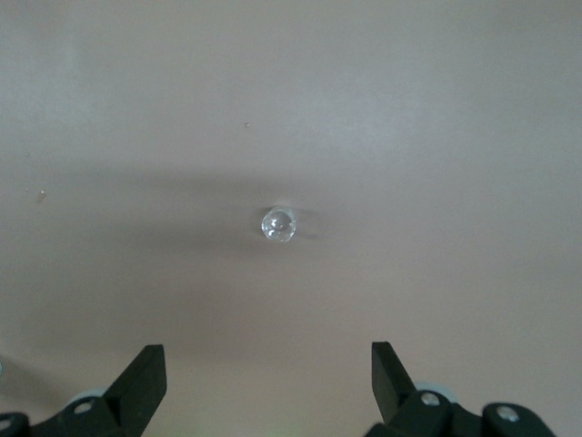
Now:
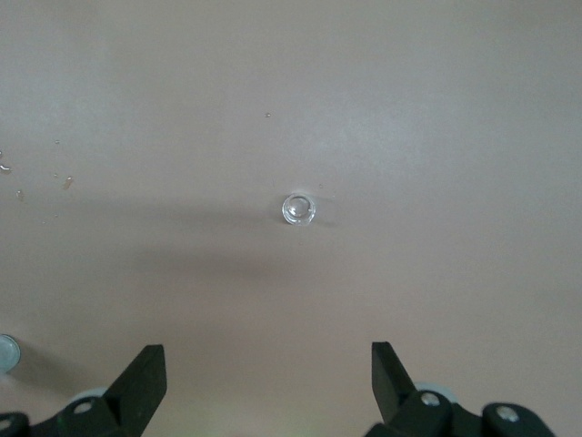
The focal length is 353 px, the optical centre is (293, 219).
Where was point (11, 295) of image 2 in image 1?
out of view
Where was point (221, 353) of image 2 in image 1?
[206, 365]
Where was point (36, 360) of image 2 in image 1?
[20, 375]
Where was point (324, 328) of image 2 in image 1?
[308, 339]
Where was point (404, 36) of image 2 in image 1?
[387, 41]
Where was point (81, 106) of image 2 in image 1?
[51, 118]
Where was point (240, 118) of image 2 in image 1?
[217, 129]
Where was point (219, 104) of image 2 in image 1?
[195, 114]
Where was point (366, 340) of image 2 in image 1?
[351, 351]
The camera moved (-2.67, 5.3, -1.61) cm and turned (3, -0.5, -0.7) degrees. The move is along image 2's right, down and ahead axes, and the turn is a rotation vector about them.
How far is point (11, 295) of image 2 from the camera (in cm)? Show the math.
In image 1: out of view, so can't triangulate
Depth by eye ≈ 64.8 cm
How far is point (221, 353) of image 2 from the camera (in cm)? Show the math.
In image 1: (206, 365)
Lens distortion: small
With the camera's turn undone = (206, 365) rotated by (-3, 0.5, 0.7) degrees = (205, 386)
Parallax in y = 386 - 353 = 33 px
Pixels from centre = 386 - 219 = 167 px
Depth = (focal length · move down - pixels from centre · move ahead) / parallax = (353 · 5.3 - 167 · (-1.61)) / 33 = (1870.9 - (-268.87)) / 33 = 2139.77 / 33 = 64.8 cm
